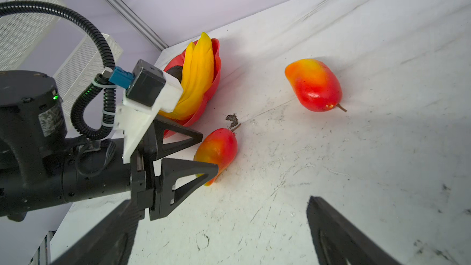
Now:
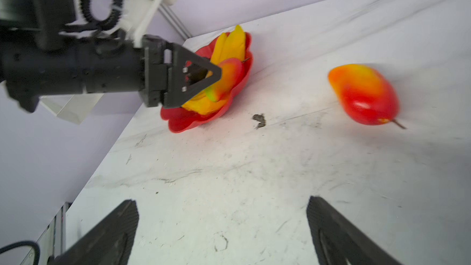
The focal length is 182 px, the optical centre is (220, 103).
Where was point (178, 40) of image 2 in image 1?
[153, 51]
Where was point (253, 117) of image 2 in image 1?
[227, 118]
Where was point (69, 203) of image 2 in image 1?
[53, 232]
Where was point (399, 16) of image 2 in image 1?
[342, 13]
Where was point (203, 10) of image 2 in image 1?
[175, 20]
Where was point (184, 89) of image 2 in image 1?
moved
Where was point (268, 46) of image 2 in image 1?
[237, 49]
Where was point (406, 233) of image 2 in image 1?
[353, 201]
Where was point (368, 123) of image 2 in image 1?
[319, 110]
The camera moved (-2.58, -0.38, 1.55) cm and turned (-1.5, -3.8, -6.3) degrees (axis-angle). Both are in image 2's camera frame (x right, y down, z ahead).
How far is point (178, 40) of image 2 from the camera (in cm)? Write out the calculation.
Same point in image 1: (153, 51)
Lens distortion: small
Without the rotation = (153, 51) rotated by (1.5, 3.8, 6.3) degrees = (172, 41)
Disparity in x = 172 − 178 = -6 px, too small to triangulate
Depth by eye ≈ 80.1 cm
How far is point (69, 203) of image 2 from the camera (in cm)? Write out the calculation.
Same point in image 1: (53, 232)
Lens distortion: small, but non-square pixels can throw off triangulation
Depth by eye ≈ 60.7 cm
